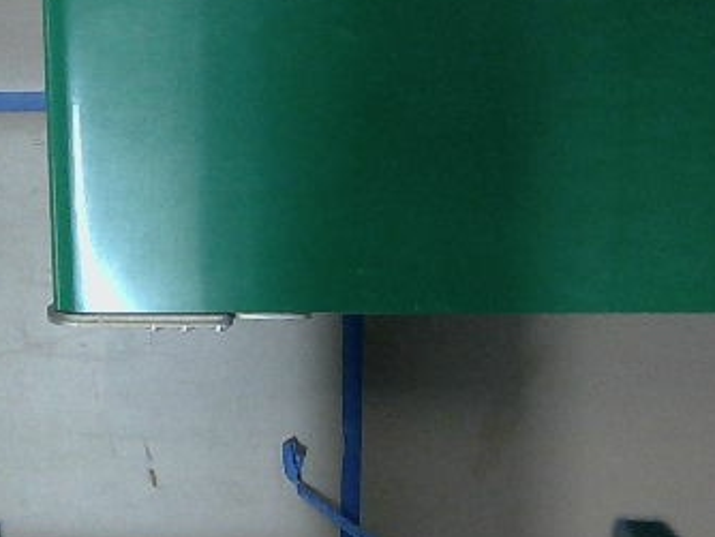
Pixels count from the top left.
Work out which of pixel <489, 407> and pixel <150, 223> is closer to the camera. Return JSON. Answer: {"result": "pixel <150, 223>"}
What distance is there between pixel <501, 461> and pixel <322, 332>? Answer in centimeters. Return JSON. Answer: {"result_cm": 11.4}
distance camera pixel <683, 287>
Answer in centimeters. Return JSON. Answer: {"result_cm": 44.1}
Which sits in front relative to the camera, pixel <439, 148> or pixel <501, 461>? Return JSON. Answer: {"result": "pixel <439, 148>"}
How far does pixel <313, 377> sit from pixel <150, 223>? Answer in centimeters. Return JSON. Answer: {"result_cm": 13.9}
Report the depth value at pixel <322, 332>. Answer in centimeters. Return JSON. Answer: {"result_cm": 50.9}
